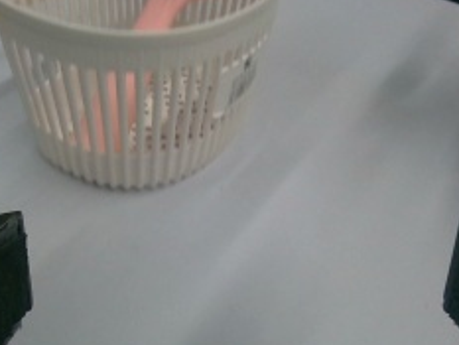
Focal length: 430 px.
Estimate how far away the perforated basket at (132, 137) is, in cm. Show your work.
Physical span ~ 12.2 cm
Edges: (14, 74), (255, 74)
Span in pixels = 255 - 14 = 241 px
Depth = focal length * physical span / span in pixels = 430 * 12.2 / 241 = 21.8 cm
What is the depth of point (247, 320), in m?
0.208
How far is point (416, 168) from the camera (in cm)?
29.1
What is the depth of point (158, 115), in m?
0.204
